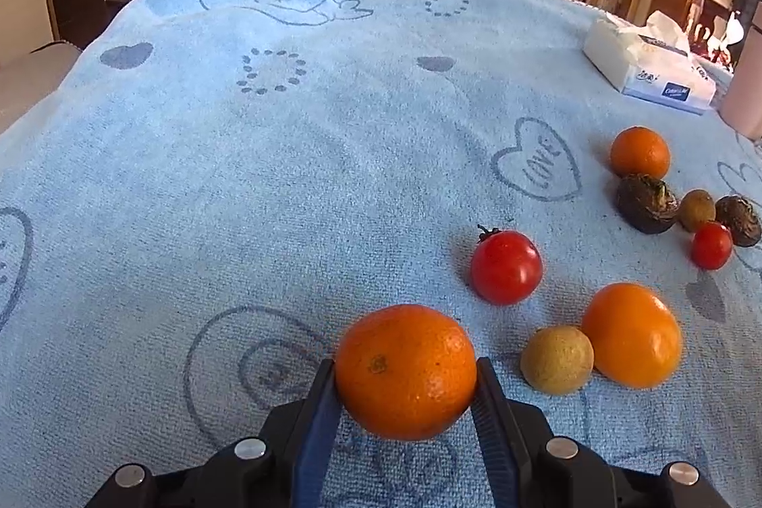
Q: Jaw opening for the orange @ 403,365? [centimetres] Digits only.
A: 4
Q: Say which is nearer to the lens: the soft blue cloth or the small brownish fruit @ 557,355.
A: small brownish fruit
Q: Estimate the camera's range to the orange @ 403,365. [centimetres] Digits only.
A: 10
